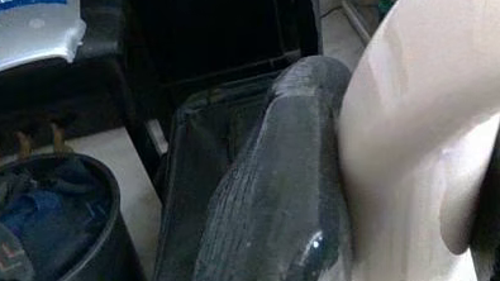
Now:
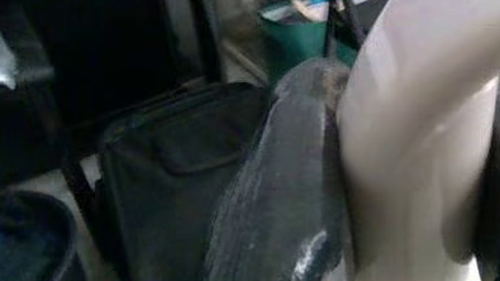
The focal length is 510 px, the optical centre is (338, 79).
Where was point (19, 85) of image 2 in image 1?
[79, 58]
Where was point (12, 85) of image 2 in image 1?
[70, 58]
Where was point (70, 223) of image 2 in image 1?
[114, 199]
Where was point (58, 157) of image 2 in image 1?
[127, 127]
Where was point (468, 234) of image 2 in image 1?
on the gripper
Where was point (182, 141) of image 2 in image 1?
[252, 129]
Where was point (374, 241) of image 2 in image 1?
on the gripper
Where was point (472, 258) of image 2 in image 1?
on the gripper
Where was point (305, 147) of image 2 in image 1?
on the gripper
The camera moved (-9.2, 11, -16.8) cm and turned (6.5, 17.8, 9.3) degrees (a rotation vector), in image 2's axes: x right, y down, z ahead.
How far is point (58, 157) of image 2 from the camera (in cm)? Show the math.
Same point in image 1: (127, 127)
Lens distortion: small
Corrected for the turn = (127, 127) rotated by (-6.5, -17.8, -9.3) degrees = (-83, 260)
Shift in x = -83 - 58 = -141 px
Pixels from centre = -83 - 338 = -421 px
Depth = (focal length * move right - pixels from centre * move ahead) / shift = (510 * (-9.2) - (-421) * (-16.8)) / (-141) = (-4692 - 7072.8) / (-141) = -11764.8 / (-141) = 83.4 cm
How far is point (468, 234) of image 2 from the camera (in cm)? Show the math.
Same point in image 1: it moves with the camera, so can't triangulate
Depth: about 7.1 cm
